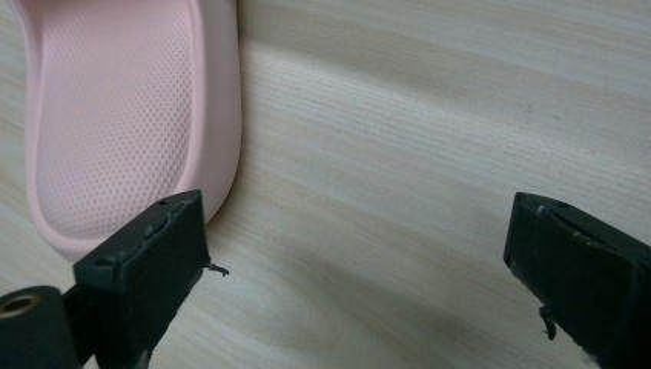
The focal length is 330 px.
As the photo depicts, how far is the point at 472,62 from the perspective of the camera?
0.142 m

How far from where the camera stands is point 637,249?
0.062 m

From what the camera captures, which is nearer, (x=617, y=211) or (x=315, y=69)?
(x=617, y=211)

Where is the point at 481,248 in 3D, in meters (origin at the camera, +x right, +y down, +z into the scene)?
(0.058, 0.023, 0.122)

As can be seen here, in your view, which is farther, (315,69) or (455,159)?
(315,69)

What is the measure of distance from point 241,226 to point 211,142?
0.122 ft

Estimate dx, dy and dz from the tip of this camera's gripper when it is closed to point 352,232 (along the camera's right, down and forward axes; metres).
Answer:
(0.002, 0.010, 0.019)

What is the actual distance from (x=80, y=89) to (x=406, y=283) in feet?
0.495

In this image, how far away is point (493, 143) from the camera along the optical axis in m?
0.131

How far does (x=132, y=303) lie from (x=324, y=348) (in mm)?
80

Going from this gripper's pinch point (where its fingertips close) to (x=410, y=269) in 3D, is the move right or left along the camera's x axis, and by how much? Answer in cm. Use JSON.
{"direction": "right", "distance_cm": 2.3}

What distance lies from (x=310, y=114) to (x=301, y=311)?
0.082 metres

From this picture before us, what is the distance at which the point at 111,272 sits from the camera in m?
0.058

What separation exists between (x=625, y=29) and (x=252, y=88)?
0.158 metres

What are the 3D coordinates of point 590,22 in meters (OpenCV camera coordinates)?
(0.111, -0.068, 0.138)

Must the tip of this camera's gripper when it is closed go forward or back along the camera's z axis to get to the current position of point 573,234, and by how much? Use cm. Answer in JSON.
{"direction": "back", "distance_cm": 4.2}

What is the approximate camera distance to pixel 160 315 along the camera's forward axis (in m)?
0.069

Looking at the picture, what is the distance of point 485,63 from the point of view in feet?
0.461

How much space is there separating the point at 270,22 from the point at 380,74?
63 mm

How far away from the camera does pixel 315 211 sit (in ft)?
0.446

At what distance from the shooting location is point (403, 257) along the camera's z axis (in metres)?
0.125

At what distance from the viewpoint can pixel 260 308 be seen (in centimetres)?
12.9

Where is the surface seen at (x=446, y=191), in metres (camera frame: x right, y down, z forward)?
(0.047, 0.002, 0.129)

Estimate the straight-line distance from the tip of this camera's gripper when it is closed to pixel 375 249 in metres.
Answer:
0.025
